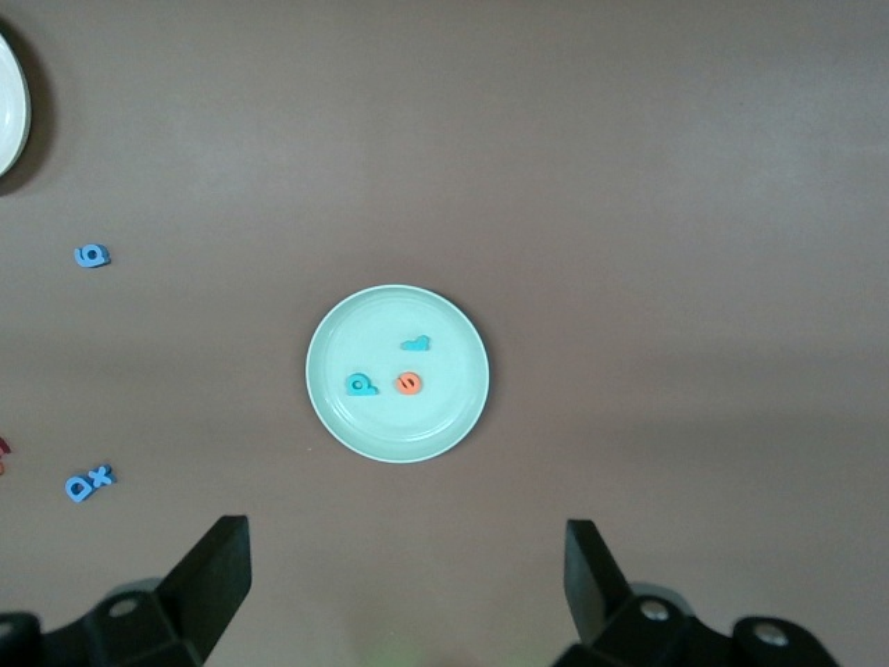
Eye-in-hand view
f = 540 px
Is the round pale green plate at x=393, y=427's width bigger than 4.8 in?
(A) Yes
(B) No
A
